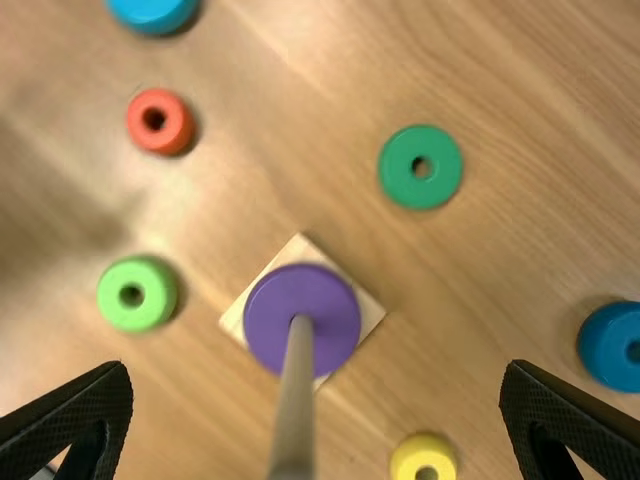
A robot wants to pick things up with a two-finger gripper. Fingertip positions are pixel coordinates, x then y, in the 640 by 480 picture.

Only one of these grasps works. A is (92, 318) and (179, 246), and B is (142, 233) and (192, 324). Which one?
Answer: A

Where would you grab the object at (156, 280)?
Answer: [[119, 244], [167, 336]]

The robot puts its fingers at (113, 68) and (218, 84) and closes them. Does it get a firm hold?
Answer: No

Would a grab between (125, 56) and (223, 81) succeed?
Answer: No

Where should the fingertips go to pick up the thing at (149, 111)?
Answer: [[141, 165], [187, 86]]

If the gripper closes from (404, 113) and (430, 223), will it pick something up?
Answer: Yes

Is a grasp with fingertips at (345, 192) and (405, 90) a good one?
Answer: No

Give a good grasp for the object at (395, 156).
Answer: [[396, 116], [433, 220]]

